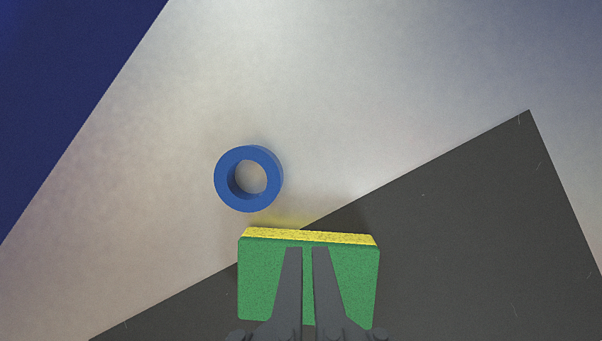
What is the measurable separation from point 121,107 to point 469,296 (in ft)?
1.123

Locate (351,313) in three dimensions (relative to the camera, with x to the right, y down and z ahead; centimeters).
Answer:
(4.0, 11.4, 18.7)

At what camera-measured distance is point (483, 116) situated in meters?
0.183

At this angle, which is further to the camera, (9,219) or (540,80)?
(9,219)

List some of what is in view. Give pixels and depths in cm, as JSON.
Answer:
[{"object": "sponge", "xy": [267, 263], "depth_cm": 18.4}]

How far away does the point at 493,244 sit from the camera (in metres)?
0.198

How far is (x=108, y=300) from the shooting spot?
0.229m

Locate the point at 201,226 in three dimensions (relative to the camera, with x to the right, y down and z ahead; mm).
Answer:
(-90, 50, 211)

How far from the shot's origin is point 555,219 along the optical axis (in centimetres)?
19.2

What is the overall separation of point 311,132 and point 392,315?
0.182m

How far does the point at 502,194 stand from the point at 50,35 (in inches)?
26.07

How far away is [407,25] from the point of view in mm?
175

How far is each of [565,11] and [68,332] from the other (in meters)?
0.514

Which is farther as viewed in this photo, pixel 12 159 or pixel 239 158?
pixel 12 159

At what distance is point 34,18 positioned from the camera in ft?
1.180

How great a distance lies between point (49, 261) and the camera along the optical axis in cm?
22.6

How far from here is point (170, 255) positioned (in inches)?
8.57

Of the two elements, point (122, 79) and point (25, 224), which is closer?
point (122, 79)
